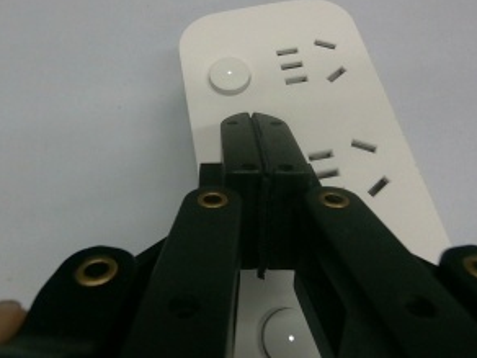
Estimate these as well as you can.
Q1. What's the grasp width for the round button at (229, 74) (m)? Answer in JSON.
A1. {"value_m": 0.014}

Q2. What is the direct line distance between the round button at (229, 74) and the white plastic power strip at (335, 105) (m)? Answer in JSON.
A2. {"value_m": 0.038}

